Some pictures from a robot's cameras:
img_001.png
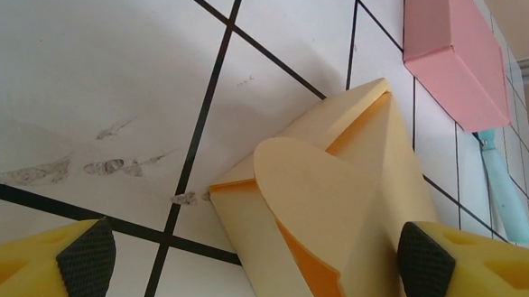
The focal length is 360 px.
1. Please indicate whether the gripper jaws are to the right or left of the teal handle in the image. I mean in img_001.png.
Left
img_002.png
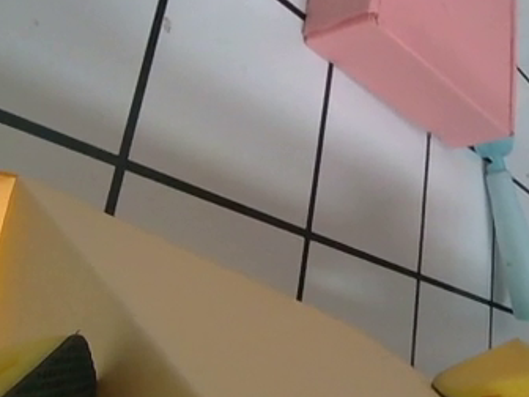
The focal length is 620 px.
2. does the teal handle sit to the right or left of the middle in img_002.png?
Right
